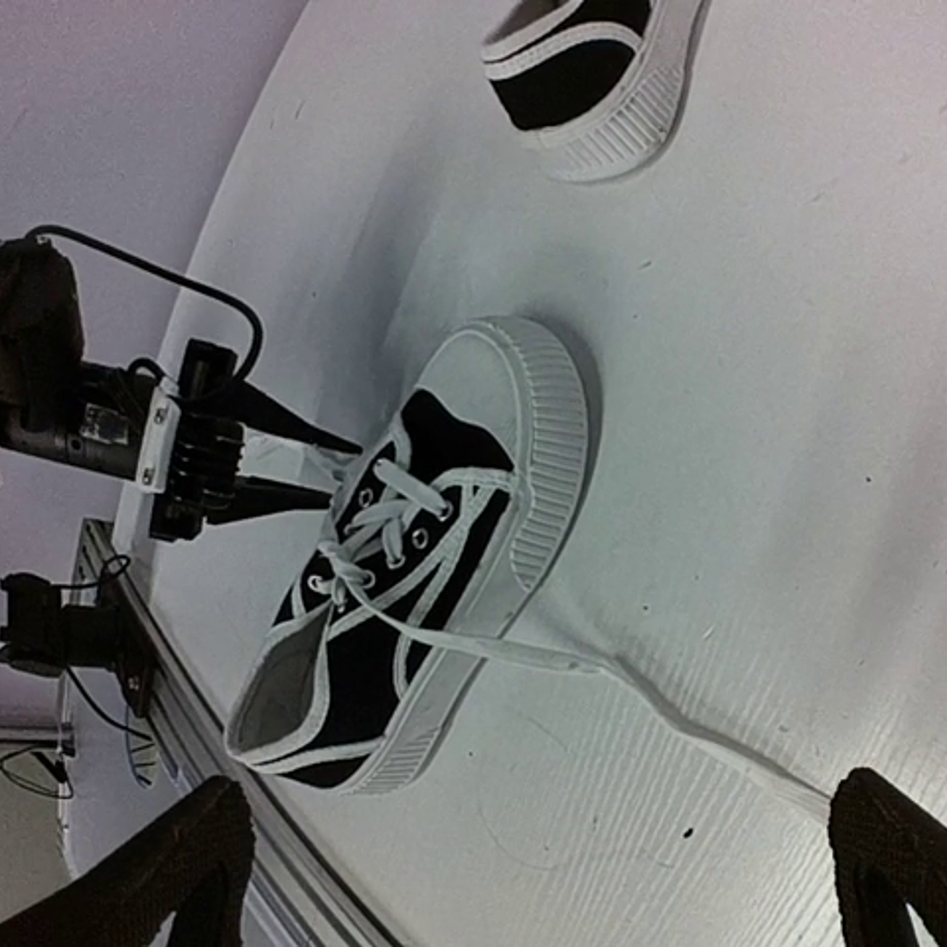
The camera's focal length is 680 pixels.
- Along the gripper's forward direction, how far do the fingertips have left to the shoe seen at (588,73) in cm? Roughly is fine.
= 24
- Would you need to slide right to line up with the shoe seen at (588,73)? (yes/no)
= yes
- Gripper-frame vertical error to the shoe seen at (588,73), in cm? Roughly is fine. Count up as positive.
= 13
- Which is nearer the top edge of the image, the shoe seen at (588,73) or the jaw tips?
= the shoe seen at (588,73)
